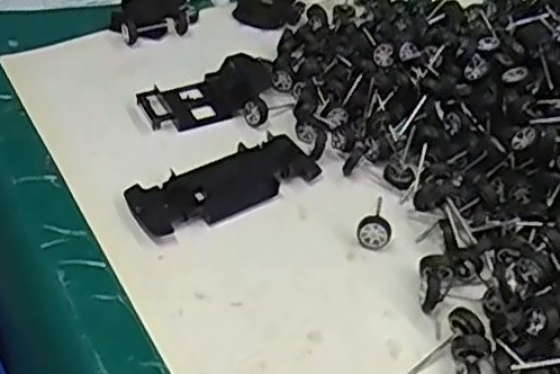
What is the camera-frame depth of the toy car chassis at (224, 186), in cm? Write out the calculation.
Edges: (132, 214), (326, 140)
True span across the line of sight ~ 13.3 cm
Span in pixels = sqrt((326 - 132)**2 + (214 - 140)**2) = 208 px
Focal length ~ 740 px
Distance from the camera = focal length * true span / span in pixels = 740 * 13.3 / 208 = 47.3 cm
